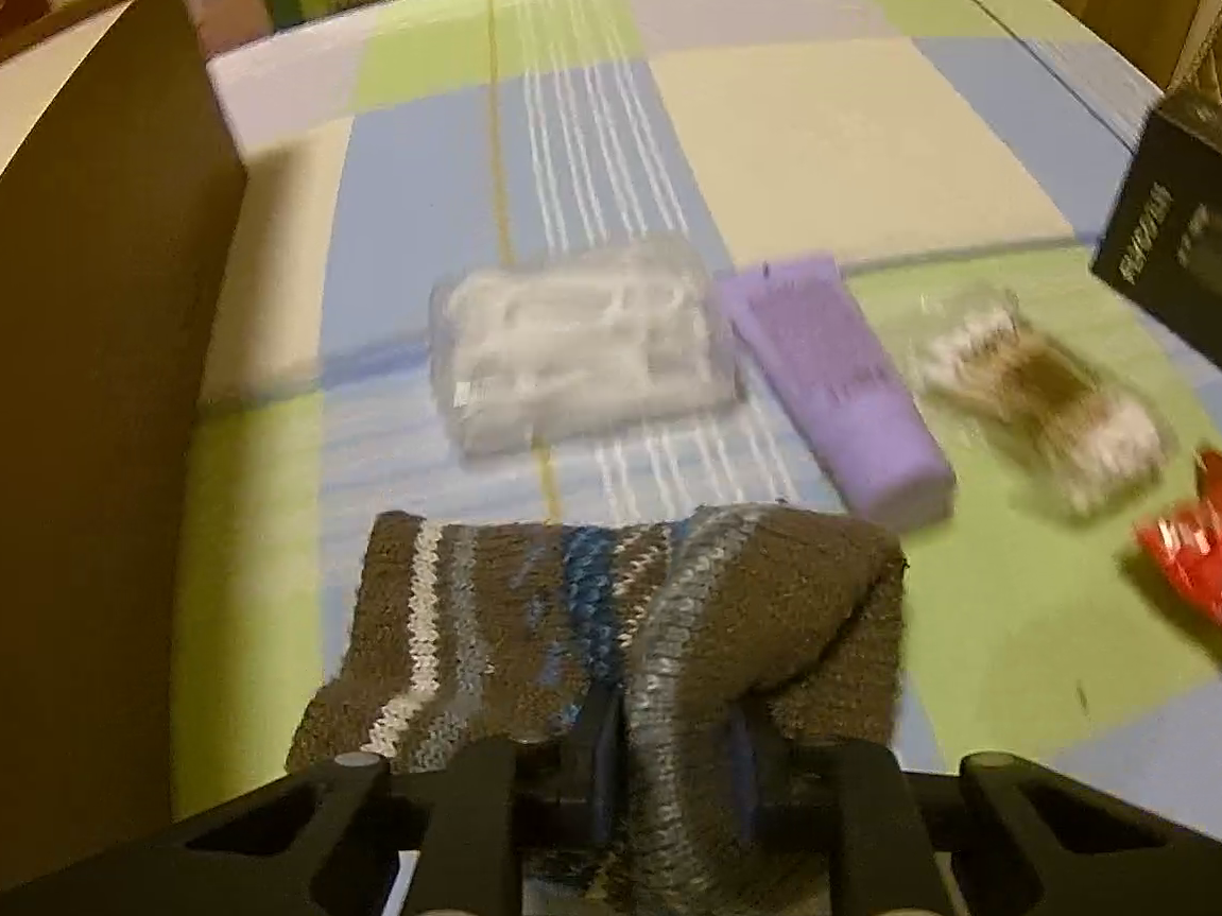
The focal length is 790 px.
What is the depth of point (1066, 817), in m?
0.078
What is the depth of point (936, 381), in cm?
22.7
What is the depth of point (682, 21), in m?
0.366
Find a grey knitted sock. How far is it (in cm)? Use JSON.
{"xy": [614, 624], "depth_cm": 14.2}
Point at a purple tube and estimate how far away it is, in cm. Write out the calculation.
Location: (830, 380)
Opposite edges: (792, 423), (892, 365)
Apparent size = √((892 - 792)² + (423 - 365)²) = 116 px
Real size ≈ 3.2 cm
Distance from the camera = focal length × real size / apparent size = 790 × 3.2 / 116 = 21.8 cm
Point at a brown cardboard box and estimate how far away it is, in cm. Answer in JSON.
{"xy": [50, 431], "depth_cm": 14.4}
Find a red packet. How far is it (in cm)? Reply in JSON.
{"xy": [1220, 553], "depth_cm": 17.6}
